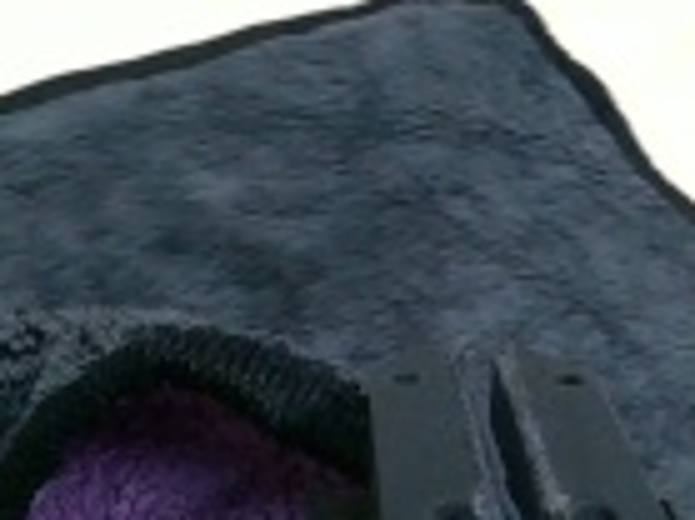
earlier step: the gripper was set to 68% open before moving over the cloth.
Q: I want to know how far the towel at (322, 192) is from the camera. Answer in mm. Just the number.
A: 265
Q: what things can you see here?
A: blue-grey cloth, fuzzy purple material, dark ribbed fabric, gripper fingers
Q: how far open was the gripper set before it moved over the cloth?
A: it was set to 68% open.
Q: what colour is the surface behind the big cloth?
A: the surface behind it is white or off-white.
Q: The spot at (67, 197) — depth (mm)? Just the number.
A: 235
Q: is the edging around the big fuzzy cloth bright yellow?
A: no, it's dark, nearly black
